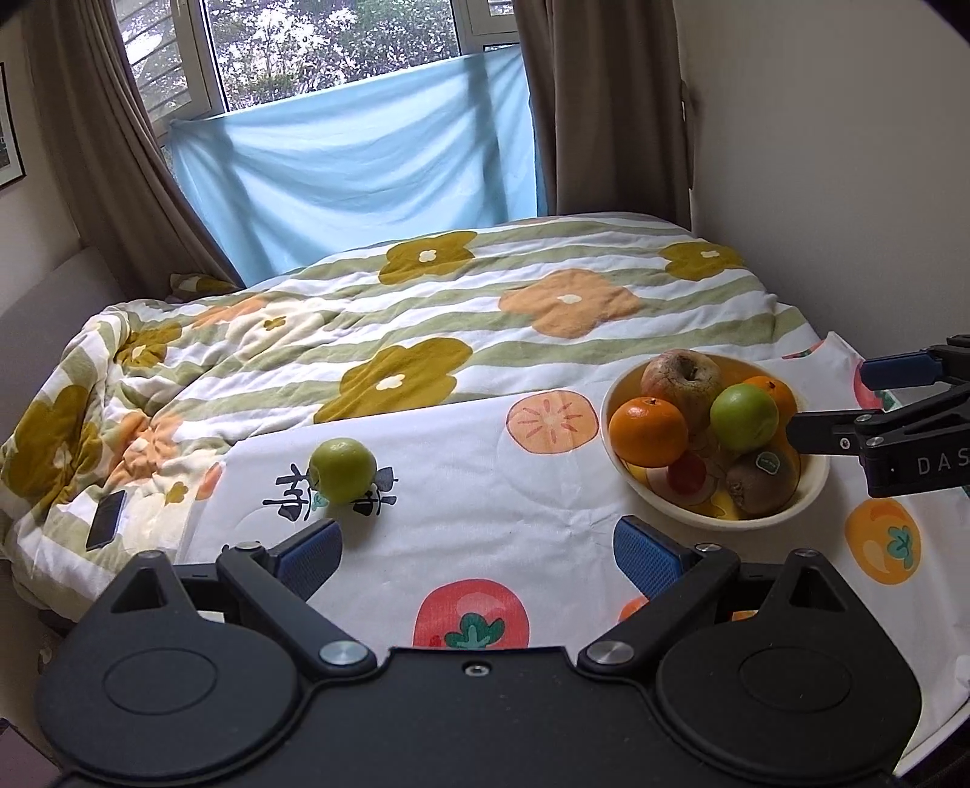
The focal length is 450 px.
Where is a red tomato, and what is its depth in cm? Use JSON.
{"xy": [466, 614], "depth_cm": 28.3}
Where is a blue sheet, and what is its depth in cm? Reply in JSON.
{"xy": [425, 149], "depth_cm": 136.4}
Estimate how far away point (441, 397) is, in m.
0.716
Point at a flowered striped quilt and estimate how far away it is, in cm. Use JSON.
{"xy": [156, 387], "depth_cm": 90.5}
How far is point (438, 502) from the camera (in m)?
0.358
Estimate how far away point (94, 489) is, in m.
0.688
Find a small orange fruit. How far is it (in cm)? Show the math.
Position in the image: (648, 430)
Edges: (648, 397), (648, 467)
Size in the image = 467 − 397 = 70 px
Physical size ≈ 4.9 cm
Depth = focal length × physical size / size in the image = 450 × 4.9 / 70 = 31.5 cm
